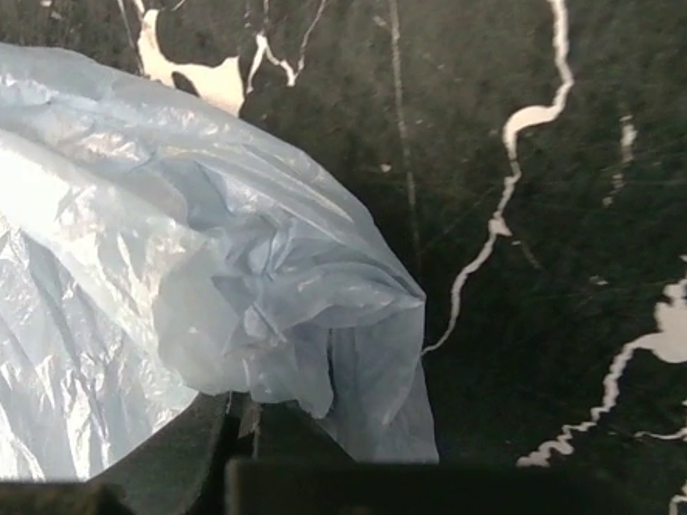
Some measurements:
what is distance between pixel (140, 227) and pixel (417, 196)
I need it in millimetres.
Best guess: 56 mm.
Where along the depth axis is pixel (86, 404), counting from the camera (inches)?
Approximately 6.6 in.
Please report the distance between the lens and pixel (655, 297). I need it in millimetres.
97 mm from the camera.
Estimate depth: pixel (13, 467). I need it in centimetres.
18.1 cm or so.
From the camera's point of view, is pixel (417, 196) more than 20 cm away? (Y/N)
N.
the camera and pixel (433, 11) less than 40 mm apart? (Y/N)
N.
